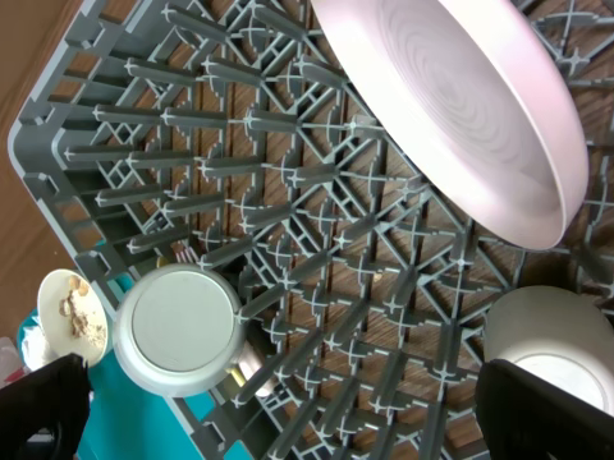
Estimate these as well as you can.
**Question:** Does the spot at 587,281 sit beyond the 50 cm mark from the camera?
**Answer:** no

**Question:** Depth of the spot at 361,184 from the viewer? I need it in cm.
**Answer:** 34.3 cm

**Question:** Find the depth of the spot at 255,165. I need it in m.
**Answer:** 0.368 m

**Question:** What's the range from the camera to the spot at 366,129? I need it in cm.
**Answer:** 31.9 cm

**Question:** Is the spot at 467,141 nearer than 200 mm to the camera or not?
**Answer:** no

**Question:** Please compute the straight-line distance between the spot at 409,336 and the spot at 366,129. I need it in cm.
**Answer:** 17.6 cm

